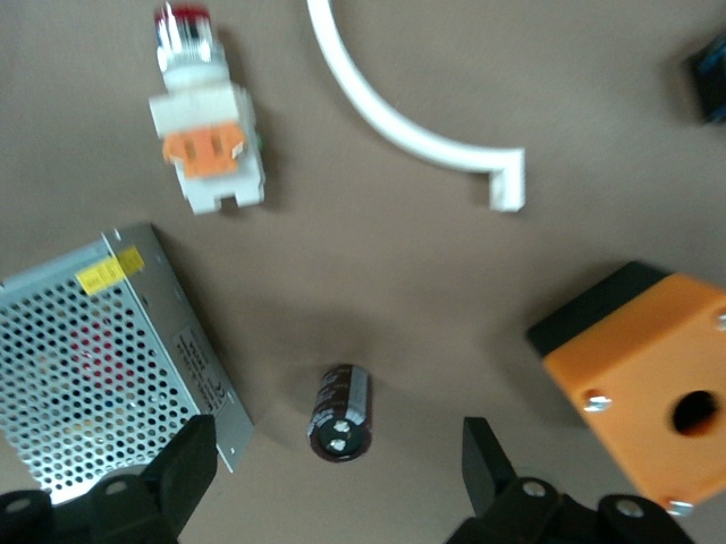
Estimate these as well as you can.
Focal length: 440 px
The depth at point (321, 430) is 7.7 inches.
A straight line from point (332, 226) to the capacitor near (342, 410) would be 3.5 inches long.
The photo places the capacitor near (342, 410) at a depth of 7.7 inches.
